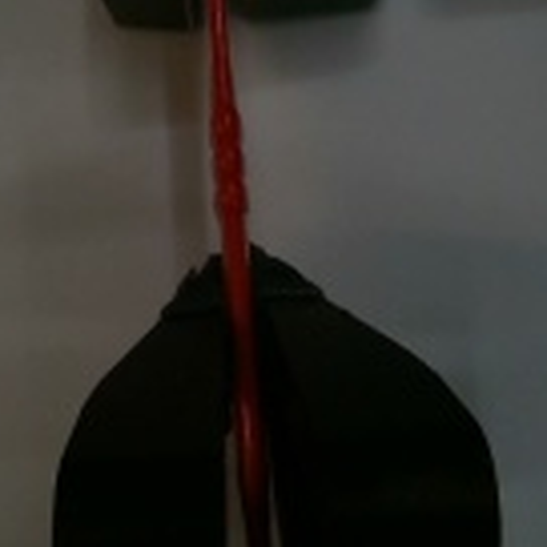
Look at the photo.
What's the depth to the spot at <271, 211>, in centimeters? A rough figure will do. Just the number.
17
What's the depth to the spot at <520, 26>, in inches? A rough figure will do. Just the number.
6
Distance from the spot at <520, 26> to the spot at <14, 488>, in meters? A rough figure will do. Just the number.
0.17
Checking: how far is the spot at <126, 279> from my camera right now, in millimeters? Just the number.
173
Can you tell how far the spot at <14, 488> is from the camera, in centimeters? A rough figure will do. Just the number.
18
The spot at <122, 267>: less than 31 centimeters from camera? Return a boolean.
True
